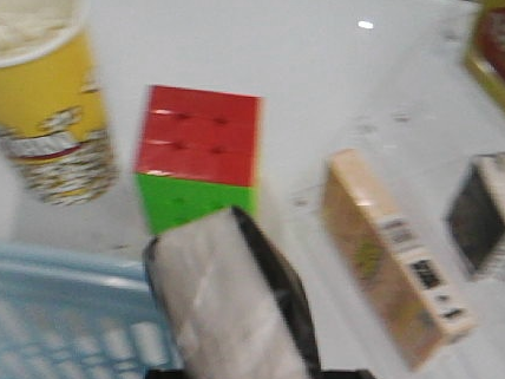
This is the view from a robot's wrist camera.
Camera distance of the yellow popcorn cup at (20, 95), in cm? About 36.8 cm from the camera.
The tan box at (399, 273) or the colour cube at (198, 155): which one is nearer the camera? The colour cube is nearer the lens.
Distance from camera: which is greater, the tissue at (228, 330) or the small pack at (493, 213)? My answer is the small pack.
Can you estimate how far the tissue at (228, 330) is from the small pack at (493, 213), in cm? Somewhere around 30.5 cm.
